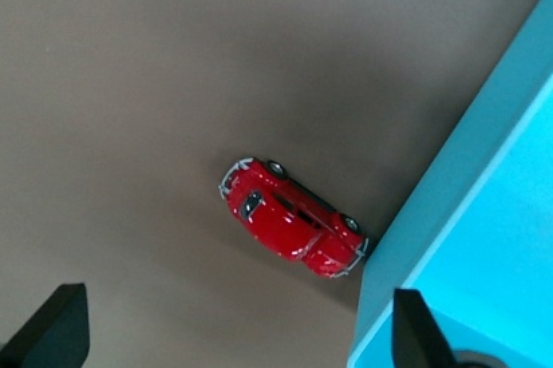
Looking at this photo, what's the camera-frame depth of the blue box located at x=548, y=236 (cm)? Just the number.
37.3
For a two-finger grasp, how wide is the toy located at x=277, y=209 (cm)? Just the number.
5.1
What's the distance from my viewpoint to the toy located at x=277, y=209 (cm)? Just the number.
35.9
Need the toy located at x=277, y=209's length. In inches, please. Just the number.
4.5
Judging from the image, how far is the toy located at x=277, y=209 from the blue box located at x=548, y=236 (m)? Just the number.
0.198
